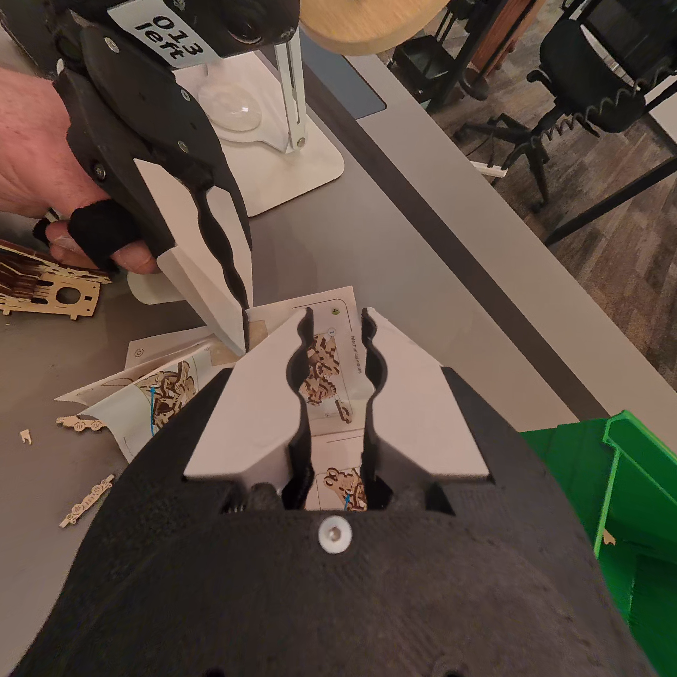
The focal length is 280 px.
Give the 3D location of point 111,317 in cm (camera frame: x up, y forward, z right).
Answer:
(1.6, 20.9, -16.6)

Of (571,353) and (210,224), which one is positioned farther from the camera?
(571,353)

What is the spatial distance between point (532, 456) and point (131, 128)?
19.7 cm

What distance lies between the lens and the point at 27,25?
21.6 centimetres

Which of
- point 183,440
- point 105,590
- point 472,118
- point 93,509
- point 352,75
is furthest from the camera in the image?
point 472,118

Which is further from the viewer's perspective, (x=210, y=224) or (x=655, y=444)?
(x=655, y=444)

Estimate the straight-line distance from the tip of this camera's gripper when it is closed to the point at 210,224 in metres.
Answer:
0.091

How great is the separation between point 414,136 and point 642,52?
1785mm

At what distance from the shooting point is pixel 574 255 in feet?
5.540

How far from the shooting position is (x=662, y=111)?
2700mm

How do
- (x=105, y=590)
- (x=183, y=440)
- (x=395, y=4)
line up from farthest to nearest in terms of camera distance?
1. (x=395, y=4)
2. (x=183, y=440)
3. (x=105, y=590)

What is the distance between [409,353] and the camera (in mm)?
100

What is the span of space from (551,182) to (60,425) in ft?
8.369

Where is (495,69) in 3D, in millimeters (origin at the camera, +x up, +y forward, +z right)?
(1914, 2024, 1120)

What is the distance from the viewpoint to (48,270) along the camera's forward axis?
0.630 ft

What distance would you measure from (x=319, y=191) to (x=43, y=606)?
37.3 cm

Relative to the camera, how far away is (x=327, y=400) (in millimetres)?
173

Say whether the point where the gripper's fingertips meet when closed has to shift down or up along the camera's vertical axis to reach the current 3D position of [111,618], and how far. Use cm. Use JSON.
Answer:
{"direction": "down", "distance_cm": 5.5}

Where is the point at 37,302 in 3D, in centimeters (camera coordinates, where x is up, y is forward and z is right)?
(2.4, 19.2, -20.4)

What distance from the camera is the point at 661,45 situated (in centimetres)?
121.0

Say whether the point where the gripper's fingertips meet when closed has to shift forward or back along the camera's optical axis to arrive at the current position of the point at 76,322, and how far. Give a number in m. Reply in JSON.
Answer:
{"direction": "forward", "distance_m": 0.048}

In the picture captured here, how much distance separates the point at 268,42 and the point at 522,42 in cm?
360.4

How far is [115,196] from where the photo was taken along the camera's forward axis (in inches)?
4.83

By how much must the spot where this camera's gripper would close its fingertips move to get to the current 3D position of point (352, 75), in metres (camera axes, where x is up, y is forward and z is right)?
(0.351, 0.242, 0.018)

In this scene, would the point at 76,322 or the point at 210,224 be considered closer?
the point at 210,224

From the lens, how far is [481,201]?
40.4 centimetres

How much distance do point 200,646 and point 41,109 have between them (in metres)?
0.212
